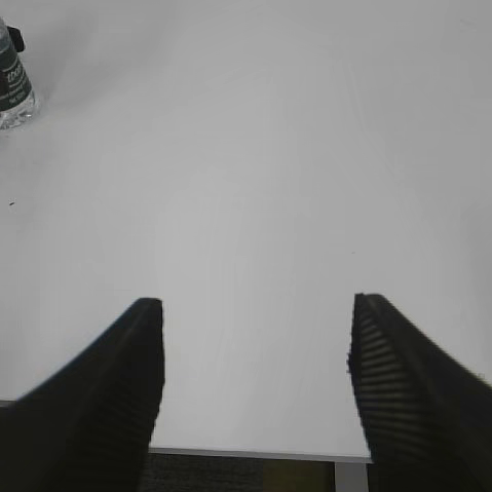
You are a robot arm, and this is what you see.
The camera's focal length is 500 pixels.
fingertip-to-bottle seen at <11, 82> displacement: Left: 221 mm, up: 1 mm, forward: 386 mm.
